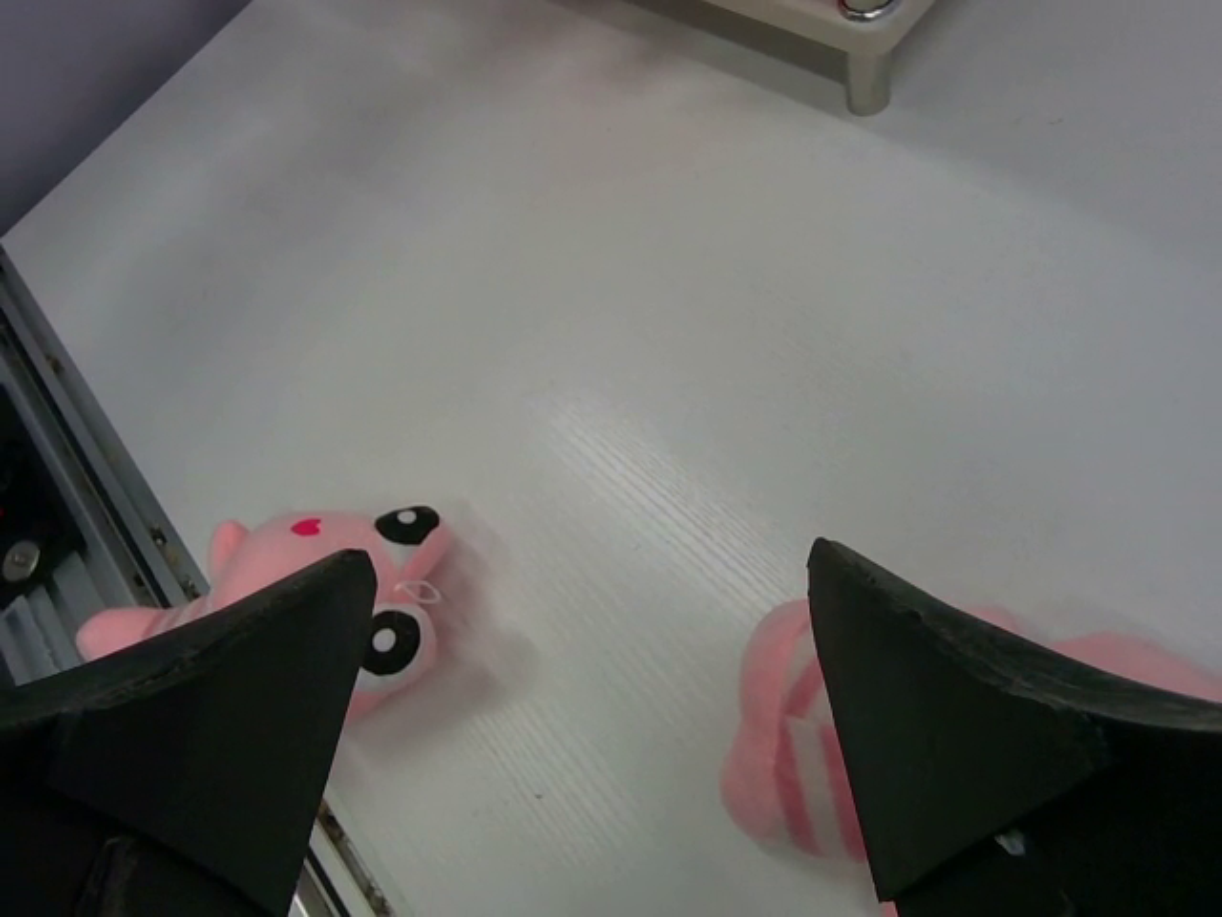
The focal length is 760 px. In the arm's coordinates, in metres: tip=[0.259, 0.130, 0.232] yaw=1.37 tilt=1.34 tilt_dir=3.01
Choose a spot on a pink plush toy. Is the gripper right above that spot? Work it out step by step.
Pink plush toy: at (405, 543)
Spot straight below the gripper: (738, 711)
Offset right in the image ≈ -0.144 m
Offset up in the image ≈ 0.075 m
Image right, in the arm's axes = (cos(yaw), sin(yaw)) = (cos(1.37), sin(1.37)) = (0.199, 0.980)
Image up, in the arm's axes = (-sin(yaw), cos(yaw)) = (-0.980, 0.199)
Move = offset right × image right + offset up × image up = -0.144 × (0.199, 0.980) + 0.075 × (-0.980, 0.199) = (-0.102, -0.126) m
New position = tip + move = (0.259, 0.130) + (-0.102, -0.126) = (0.157, 0.004) m
Distance to move = √((-0.102)² + (-0.126)²) = 0.162 m
Lined up (within 0.02 m)? 0.162 ≥ 0.02, so no
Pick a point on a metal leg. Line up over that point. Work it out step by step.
Metal leg: at (867, 86)
Spot straight below the gripper: (738, 711)
Offset right in the image ≈ 0.101 m
Offset up in the image ≈ 0.316 m
Image right, in the arm's axes = (cos(yaw), sin(yaw)) = (cos(1.37), sin(1.37)) = (0.199, 0.980)
Image up, in the arm's axes = (-sin(yaw), cos(yaw)) = (-0.980, 0.199)
Move = offset right × image right + offset up × image up = 0.101 × (0.199, 0.980) + 0.316 × (-0.980, 0.199) = (-0.290, 0.162) m
New position = tip + move = (0.259, 0.130) + (-0.290, 0.162) = (-0.031, 0.292) m
Distance to move = √((-0.290)² + 0.162²) = 0.332 m
Lined up already (within 0.02 m)? 0.332 ≥ 0.02, so no
